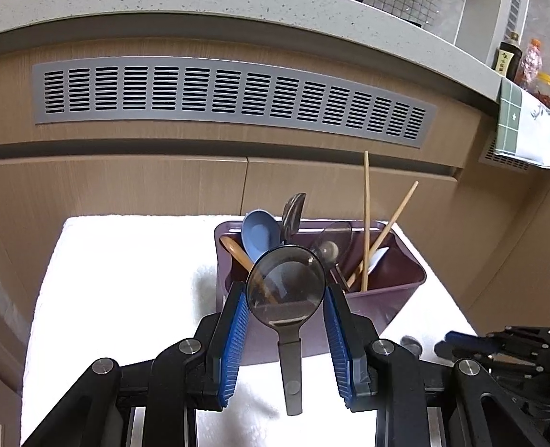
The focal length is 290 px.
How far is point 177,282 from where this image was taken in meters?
0.322

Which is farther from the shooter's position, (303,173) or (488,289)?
(488,289)

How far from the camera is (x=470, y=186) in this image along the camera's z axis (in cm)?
54.4

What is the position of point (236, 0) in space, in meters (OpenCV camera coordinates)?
(-0.042, -0.231, 0.240)

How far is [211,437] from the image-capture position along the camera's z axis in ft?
0.637

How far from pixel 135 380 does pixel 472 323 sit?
44.75 inches

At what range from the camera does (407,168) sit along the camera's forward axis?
484mm

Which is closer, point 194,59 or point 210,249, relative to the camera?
point 194,59

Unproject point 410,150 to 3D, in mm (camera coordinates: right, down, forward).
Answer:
(228, -122, 446)

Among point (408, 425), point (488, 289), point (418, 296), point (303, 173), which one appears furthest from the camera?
point (488, 289)

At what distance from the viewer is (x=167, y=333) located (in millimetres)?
267

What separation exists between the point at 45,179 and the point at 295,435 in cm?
43.6

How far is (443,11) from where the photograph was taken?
0.764 m

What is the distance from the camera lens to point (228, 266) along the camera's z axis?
0.220 m

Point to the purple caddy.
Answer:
(393, 281)

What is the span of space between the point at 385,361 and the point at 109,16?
379 mm

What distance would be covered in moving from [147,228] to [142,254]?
0.170 ft

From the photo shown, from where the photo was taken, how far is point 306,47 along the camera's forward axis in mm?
312

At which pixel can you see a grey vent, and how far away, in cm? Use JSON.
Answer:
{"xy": [231, 94], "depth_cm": 33.0}

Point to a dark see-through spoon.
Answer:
(286, 288)
